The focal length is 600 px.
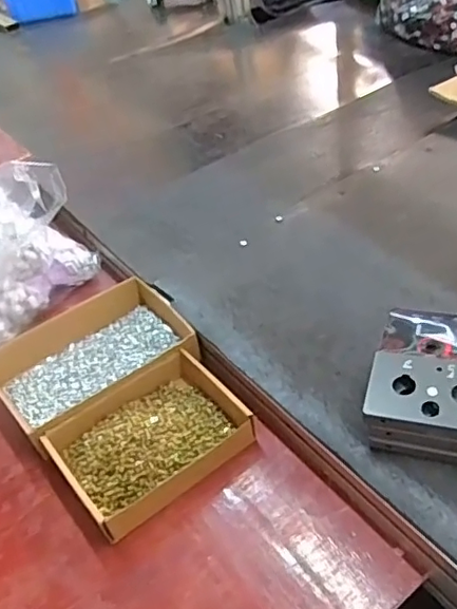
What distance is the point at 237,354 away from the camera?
0.65 m

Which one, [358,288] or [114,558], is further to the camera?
[358,288]

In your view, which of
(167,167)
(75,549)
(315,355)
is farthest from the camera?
(167,167)

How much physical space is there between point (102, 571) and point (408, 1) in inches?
44.54

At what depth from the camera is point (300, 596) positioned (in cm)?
49.0

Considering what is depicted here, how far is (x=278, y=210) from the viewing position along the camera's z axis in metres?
0.83

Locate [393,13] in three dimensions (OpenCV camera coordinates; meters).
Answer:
(0.330, -0.580, 1.208)

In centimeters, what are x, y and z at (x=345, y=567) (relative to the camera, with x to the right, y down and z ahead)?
(10.1, 22.7, 50.1)

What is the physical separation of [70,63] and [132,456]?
1336 mm

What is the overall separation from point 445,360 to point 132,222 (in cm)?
51.8

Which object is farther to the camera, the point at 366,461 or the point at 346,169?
the point at 346,169

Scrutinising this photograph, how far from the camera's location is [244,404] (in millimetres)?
634

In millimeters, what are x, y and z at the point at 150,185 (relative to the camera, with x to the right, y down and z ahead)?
(-121, -187, 971)

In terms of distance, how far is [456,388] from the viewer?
1.635 ft

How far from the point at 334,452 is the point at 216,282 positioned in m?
0.28

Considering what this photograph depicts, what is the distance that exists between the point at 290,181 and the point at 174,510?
0.51 metres

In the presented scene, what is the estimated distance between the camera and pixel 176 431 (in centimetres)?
60.2

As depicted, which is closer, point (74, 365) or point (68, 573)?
point (68, 573)

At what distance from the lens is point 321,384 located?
1.944 feet

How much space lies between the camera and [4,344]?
71.7 centimetres

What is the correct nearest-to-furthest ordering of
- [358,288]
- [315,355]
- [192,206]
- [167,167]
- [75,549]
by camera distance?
1. [75,549]
2. [315,355]
3. [358,288]
4. [192,206]
5. [167,167]

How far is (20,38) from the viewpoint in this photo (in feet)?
5.45

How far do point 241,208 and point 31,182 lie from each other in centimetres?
28.1
